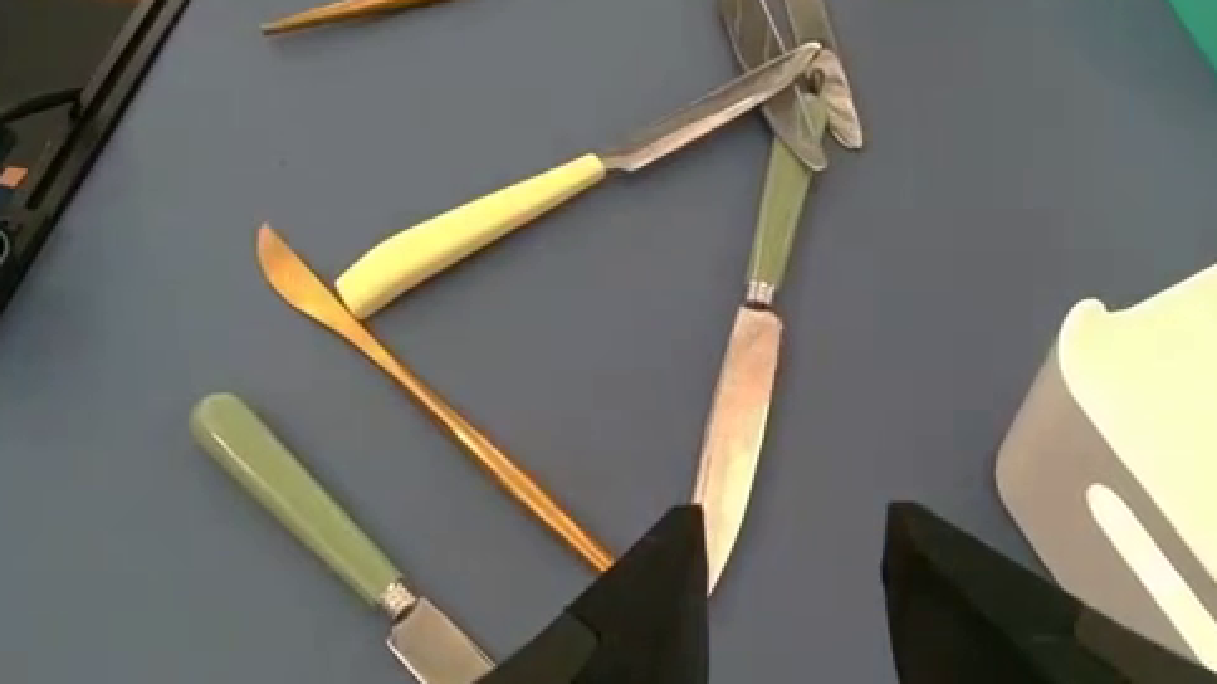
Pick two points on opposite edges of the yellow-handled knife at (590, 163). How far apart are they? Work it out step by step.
True span ≈ 22.0 cm
Edges: (343, 296), (816, 43)
Span in the image = √((816 − 343)² + (296 − 43)²) = 536 px
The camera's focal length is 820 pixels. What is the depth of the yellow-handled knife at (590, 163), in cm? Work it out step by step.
Depth = focal length × true span / span in the image = 820 × 22.0 / 536 = 33.7 cm
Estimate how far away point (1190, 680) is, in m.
0.062
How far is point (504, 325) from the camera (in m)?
0.304
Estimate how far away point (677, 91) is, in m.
0.351
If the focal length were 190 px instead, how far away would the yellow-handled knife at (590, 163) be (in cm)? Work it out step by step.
Depth = focal length × true span / span in the image = 190 × 22.0 / 536 = 7.8 cm
